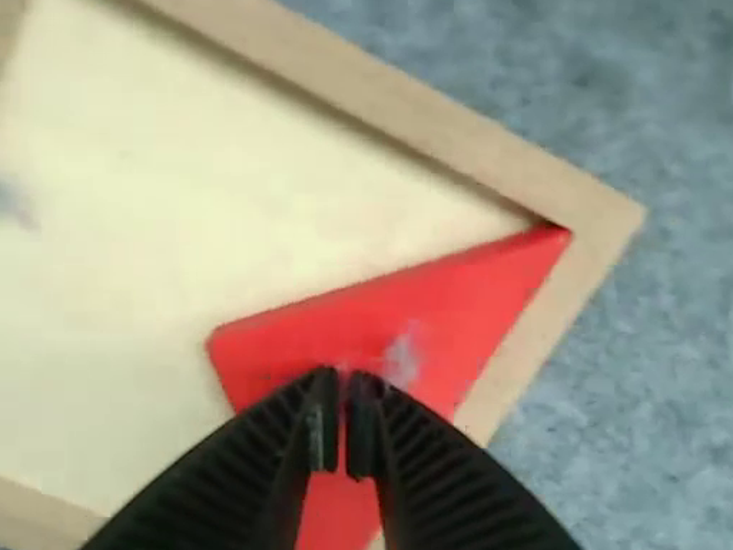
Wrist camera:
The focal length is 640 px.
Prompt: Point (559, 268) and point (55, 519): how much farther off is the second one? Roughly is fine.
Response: Approx. 1 inch

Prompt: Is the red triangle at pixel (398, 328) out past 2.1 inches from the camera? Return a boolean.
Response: True

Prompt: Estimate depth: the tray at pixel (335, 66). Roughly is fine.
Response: Approx. 4 inches

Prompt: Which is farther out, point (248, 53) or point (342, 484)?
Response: Point (342, 484)

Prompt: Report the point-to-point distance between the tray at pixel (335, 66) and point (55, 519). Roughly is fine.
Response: Approx. 4 inches

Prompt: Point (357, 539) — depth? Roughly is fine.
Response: Approx. 5 inches

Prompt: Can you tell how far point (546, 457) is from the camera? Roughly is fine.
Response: Approx. 5 inches

